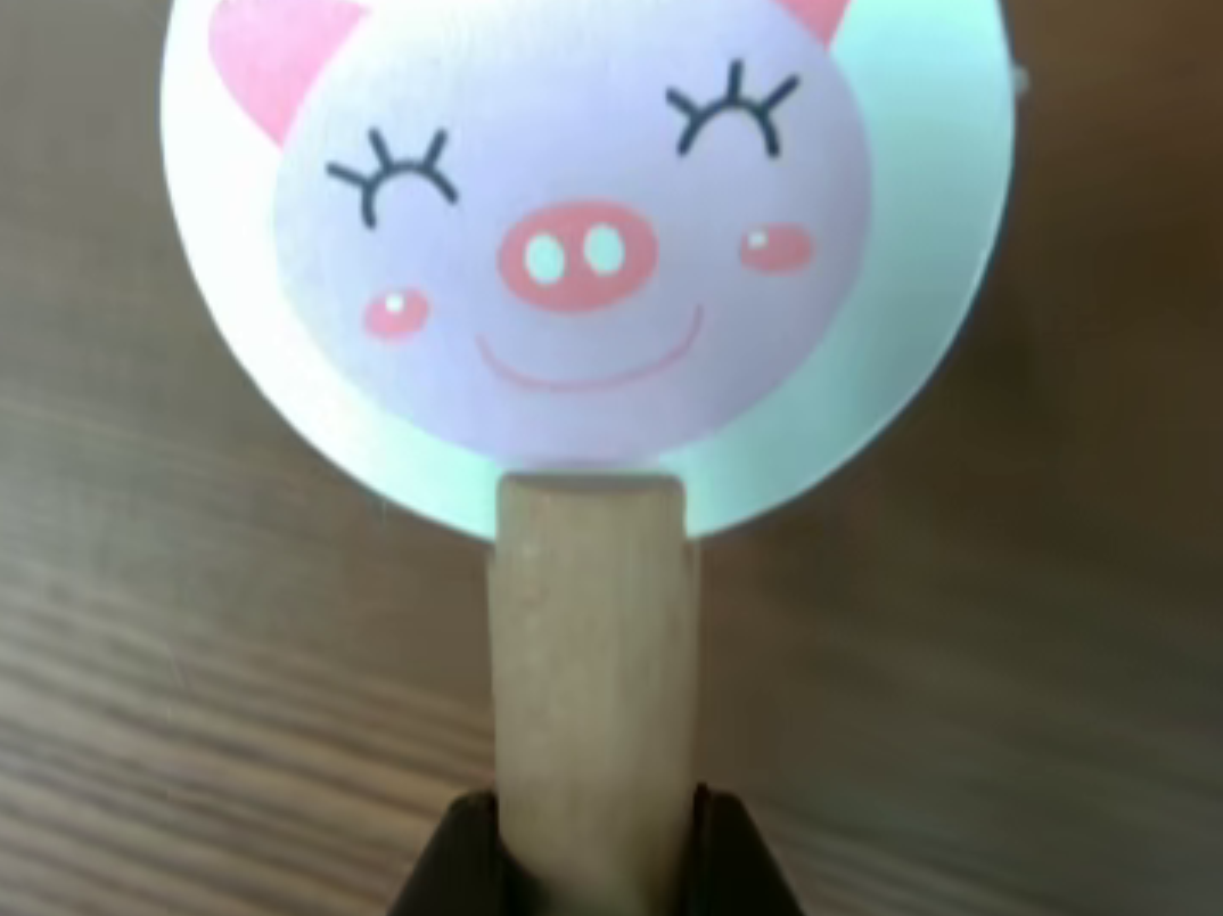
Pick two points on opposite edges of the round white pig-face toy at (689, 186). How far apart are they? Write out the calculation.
True size ≈ 5.5 cm
Opposite edges: (175, 186), (1002, 186)
Size in the image = 1002 − 175 = 827 px
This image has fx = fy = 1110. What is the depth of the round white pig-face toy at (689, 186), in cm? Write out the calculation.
Depth = focal length × true size ÷ size in the image = 1110 × 5.5 ÷ 827 = 7.4 cm
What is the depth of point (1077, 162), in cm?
14.8
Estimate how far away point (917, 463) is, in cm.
16.2
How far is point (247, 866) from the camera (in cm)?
18.5
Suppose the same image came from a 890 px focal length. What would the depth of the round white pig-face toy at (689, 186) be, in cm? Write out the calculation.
Depth = focal length × true size ÷ size in the image = 890 × 5.5 ÷ 827 = 5.9 cm
